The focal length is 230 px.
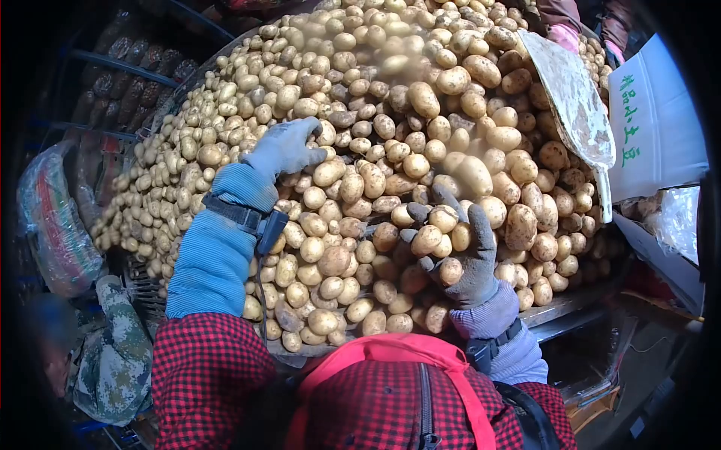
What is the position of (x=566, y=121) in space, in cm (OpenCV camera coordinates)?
(35.7, -19.1, 25.5)

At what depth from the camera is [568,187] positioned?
0.287 meters

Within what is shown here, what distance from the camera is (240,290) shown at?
10.26 inches

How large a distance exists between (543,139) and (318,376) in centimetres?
47.9

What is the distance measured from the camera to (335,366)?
7.80 inches

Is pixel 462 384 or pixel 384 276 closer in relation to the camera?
pixel 462 384

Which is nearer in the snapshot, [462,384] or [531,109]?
[462,384]

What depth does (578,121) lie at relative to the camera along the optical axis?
248 mm

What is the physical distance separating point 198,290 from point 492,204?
0.409 meters

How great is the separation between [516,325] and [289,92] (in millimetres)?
578

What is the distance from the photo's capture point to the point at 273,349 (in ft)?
1.430

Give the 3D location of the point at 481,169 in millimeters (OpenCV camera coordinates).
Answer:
(171, -89, 301)

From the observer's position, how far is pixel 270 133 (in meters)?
0.315

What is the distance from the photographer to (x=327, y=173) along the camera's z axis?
0.376 metres

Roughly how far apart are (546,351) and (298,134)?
903 millimetres

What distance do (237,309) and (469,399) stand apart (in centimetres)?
28.2

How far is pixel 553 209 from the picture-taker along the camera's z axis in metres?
0.278

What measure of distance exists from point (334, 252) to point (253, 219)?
0.498 feet

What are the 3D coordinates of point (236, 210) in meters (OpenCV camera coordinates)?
(-0.162, -0.024, 0.258)

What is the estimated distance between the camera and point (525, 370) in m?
0.254
